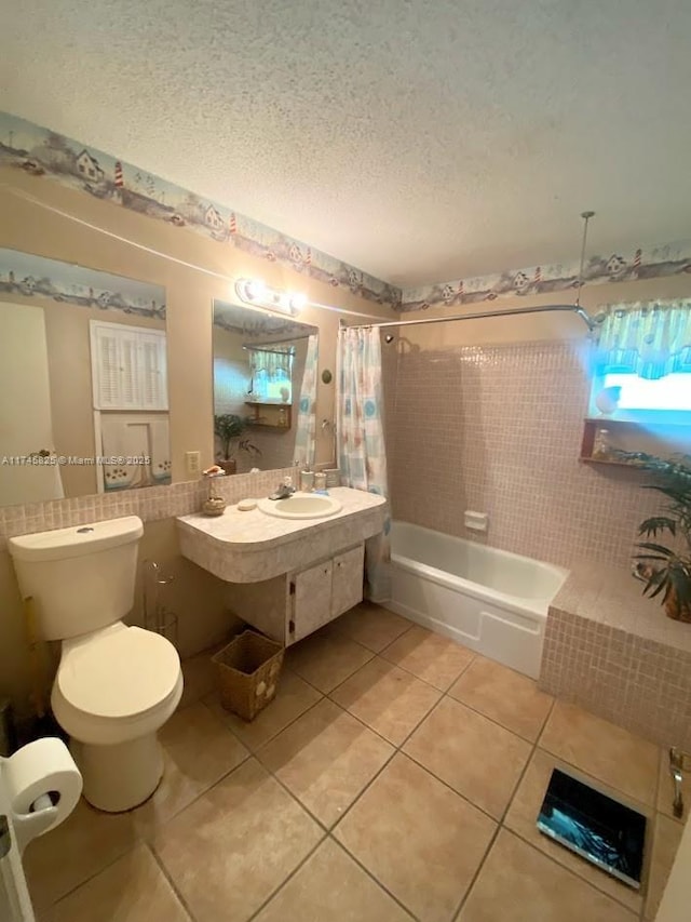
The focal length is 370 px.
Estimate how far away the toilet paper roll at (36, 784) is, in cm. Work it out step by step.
Edge pixels: (19, 748), (59, 825)
True size ~ 14.9 cm
Size in pixels = sqrt((59 - 19)**2 + (825 - 748)**2) = 87 px
Distance = focal length * true size / size in pixels = 370 * 14.9 / 87 = 63.4 cm
